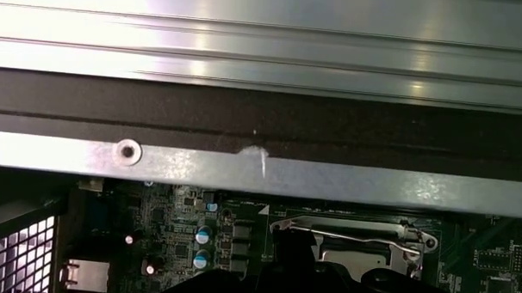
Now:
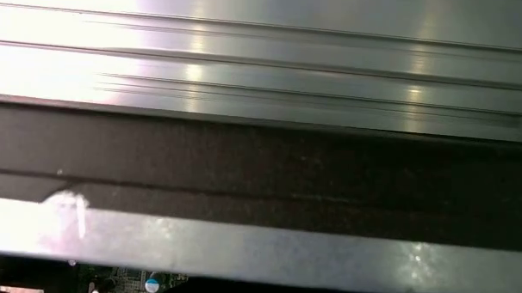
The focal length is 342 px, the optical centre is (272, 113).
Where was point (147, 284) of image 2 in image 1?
[195, 260]
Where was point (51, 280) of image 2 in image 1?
[113, 256]
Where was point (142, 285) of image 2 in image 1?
[189, 262]
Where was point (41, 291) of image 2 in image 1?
[107, 265]
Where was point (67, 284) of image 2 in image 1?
[123, 262]
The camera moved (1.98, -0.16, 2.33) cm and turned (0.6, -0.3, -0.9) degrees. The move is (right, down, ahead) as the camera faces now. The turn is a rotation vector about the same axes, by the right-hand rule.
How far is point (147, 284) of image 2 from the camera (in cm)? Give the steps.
Same point in image 1: (195, 260)
Lens distortion: small
Corrected for the turn = (195, 260) rotated by (-0.6, 0.3, 0.9) degrees = (194, 263)
Parallax in x = 194 - 147 = 47 px
Pixels from centre = 194 - 272 = -78 px
Depth = (focal length · move right - pixels from centre · move ahead) / parallax = (342 · 1.98 - (-78) · 2.33) / 47 = (677.16 - (-181.74)) / 47 = 858.9 / 47 = 18.3 cm
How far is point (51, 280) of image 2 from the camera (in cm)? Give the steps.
Same point in image 1: (113, 256)
Lens distortion: small
Corrected for the turn = (113, 256) rotated by (-0.6, 0.3, 0.9) degrees = (112, 257)
Parallax in x = 112 - 51 = 61 px
Pixels from centre = 112 - 272 = -160 px
Depth = (focal length · move right - pixels from centre · move ahead) / parallax = (342 · 1.98 - (-160) · 2.33) / 61 = (677.16 - (-372.8)) / 61 = 1049.96 / 61 = 17.2 cm
